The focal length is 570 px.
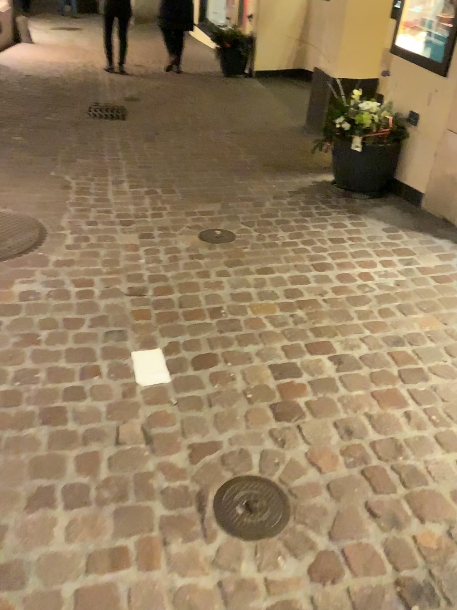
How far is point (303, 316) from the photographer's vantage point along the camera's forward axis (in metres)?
2.37

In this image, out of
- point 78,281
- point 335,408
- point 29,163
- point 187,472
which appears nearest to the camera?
point 187,472

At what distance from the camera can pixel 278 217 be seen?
3376mm

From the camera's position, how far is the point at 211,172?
4126 mm

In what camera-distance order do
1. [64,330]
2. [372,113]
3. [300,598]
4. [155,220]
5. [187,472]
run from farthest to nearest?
[372,113], [155,220], [64,330], [187,472], [300,598]

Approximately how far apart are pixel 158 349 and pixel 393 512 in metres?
1.02

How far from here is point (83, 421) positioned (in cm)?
176

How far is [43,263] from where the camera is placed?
2700mm

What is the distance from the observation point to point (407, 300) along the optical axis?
2518mm

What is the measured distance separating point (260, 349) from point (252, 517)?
0.77 metres

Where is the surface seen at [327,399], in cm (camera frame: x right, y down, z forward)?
(33, 32, 191)

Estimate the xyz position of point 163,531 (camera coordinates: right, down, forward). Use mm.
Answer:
(-166, 577, 1453)

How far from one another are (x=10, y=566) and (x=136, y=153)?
3592 millimetres

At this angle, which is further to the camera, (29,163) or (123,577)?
(29,163)

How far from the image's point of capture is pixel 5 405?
1.81 metres

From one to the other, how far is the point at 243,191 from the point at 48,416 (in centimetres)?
240

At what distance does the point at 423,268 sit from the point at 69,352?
1748mm

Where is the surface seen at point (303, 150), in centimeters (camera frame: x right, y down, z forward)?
(63, -130, 477)

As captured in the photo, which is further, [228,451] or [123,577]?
[228,451]

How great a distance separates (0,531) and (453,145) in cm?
299

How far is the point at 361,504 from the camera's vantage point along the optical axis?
60.3 inches

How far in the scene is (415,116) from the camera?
11.4 ft

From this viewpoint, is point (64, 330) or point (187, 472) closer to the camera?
point (187, 472)
